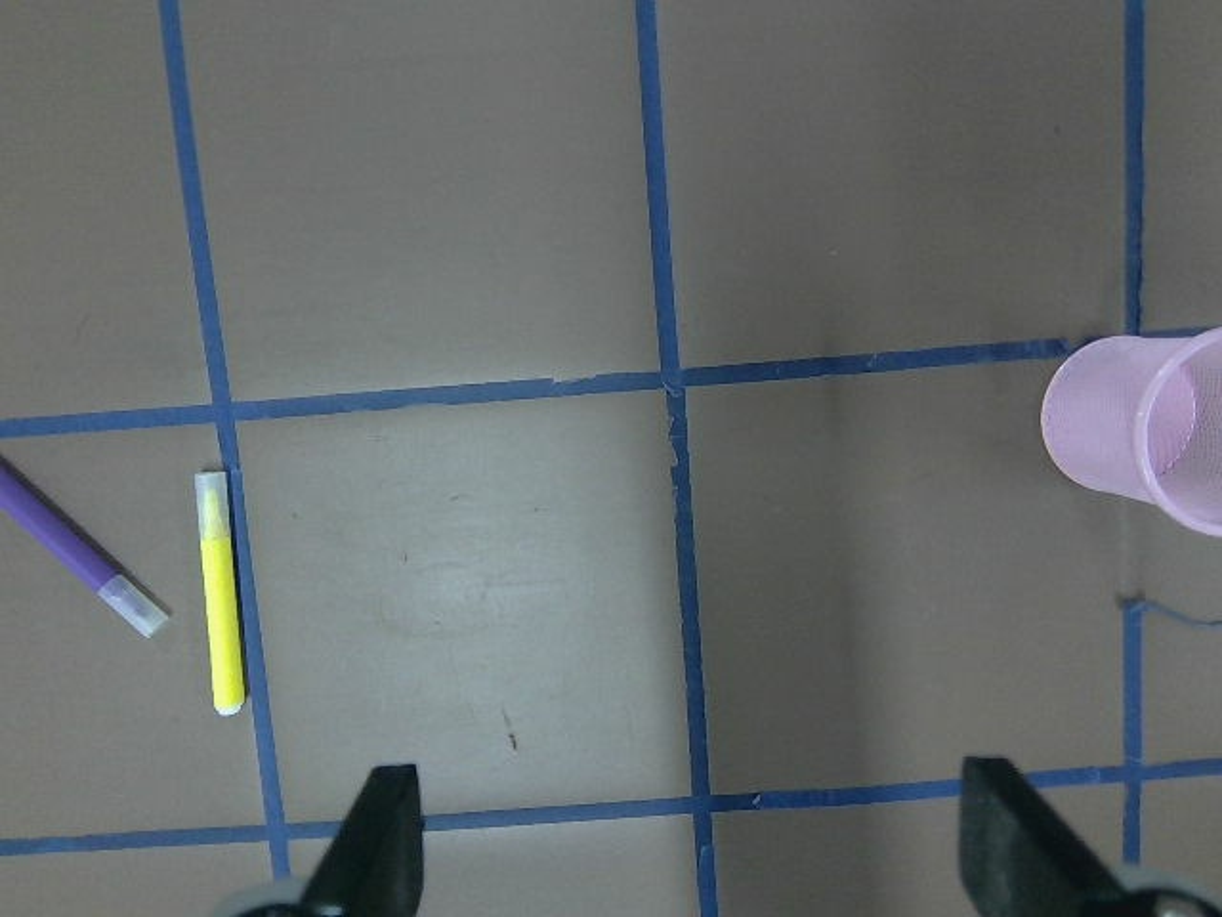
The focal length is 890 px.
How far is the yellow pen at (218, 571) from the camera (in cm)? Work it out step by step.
True size: about 13.5 cm
Edge pixels: (210, 470), (231, 716)
Size in the image = sqrt((231 - 210)^2 + (716 - 470)^2) = 247 px
Depth = focal length * true size / size in the image = 890 * 13.5 / 247 = 48.6 cm
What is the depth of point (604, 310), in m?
0.464
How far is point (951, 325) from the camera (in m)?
0.463
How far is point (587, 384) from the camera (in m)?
0.469
